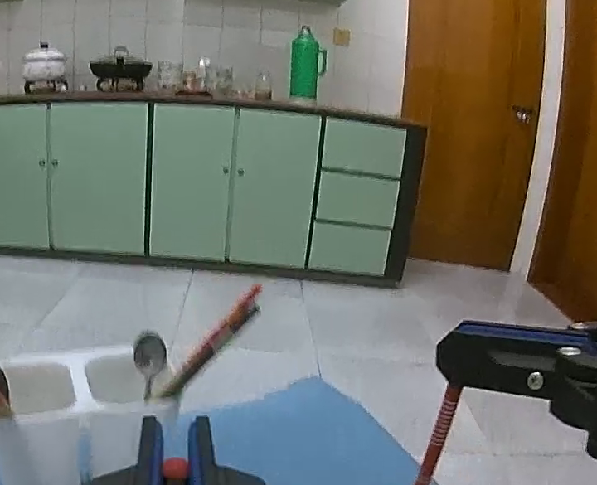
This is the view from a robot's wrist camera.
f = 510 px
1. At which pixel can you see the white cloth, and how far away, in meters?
Not in this picture.
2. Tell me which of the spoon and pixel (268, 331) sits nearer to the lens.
spoon
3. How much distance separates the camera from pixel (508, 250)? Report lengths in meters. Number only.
3.02
